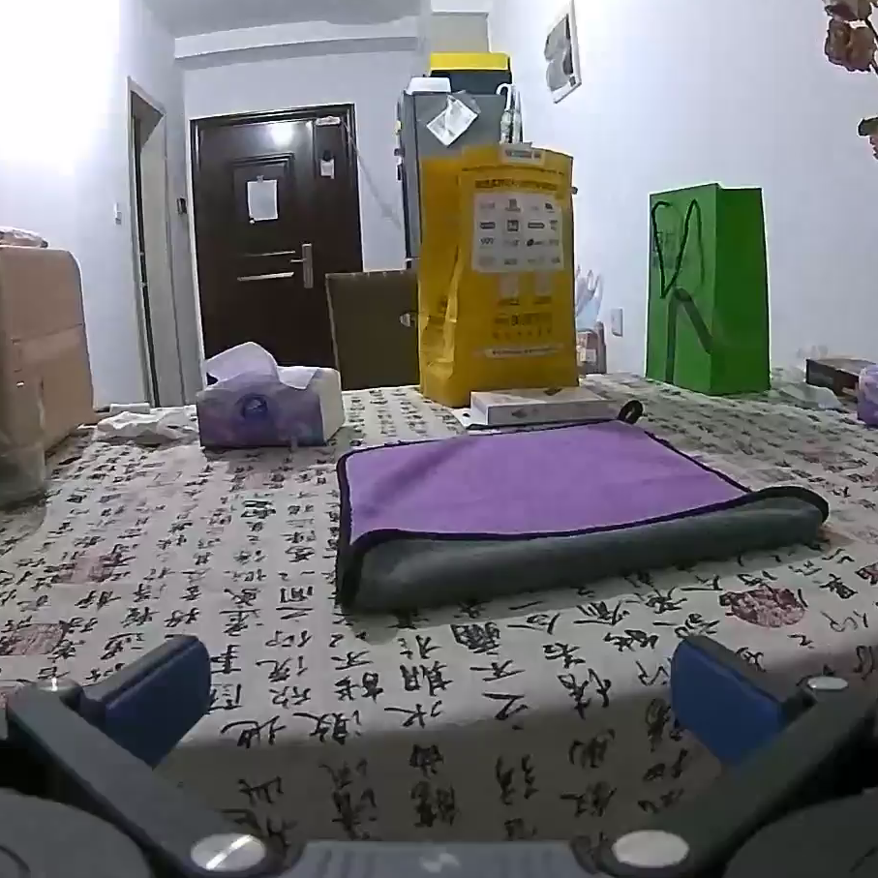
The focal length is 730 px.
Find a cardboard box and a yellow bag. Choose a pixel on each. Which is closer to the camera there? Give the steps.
Cardboard box: at (12, 343), depth ≈ 59.8 cm
Yellow bag: at (494, 275), depth ≈ 80.0 cm
Compare the depths: 59.8 < 80.0
Closer: cardboard box
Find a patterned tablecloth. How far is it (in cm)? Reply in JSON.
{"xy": [215, 594], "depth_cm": 37.6}
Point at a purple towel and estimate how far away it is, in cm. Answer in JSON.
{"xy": [532, 488], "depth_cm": 52.0}
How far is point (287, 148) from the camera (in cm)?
458.3
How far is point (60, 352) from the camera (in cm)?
74.6
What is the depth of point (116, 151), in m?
3.081
